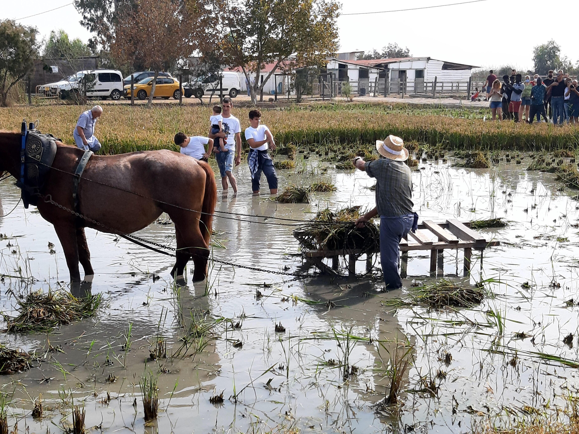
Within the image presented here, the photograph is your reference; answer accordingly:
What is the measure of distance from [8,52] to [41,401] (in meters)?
32.0

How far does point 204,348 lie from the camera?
17.4 ft

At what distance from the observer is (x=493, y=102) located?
2348 centimetres

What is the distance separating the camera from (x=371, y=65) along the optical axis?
5361cm

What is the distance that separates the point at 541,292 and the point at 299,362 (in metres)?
2.93

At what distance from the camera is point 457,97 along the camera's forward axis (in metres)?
43.1

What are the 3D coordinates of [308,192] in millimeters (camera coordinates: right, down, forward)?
(340, -433, 11769)

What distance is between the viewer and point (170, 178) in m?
6.46

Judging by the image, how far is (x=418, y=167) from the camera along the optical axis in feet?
49.7

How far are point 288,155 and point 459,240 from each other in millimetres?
9996

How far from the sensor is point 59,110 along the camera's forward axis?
1057 inches

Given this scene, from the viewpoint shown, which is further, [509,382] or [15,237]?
[15,237]

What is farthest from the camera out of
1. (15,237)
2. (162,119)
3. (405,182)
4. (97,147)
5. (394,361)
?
(162,119)

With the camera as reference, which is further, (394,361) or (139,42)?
(139,42)

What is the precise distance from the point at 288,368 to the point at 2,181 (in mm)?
10856

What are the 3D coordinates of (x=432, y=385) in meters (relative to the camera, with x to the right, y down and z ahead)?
(0.96, 1.14, 4.54)

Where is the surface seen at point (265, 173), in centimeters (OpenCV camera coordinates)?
(-42, -76, 1164)

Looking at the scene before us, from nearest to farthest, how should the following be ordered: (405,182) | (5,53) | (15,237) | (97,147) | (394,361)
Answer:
1. (394,361)
2. (405,182)
3. (15,237)
4. (97,147)
5. (5,53)

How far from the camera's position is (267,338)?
5.50 meters

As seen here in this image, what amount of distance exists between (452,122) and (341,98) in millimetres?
23553

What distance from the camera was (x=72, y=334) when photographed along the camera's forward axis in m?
5.54

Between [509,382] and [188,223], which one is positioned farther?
[188,223]

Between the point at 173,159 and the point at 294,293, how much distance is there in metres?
1.79
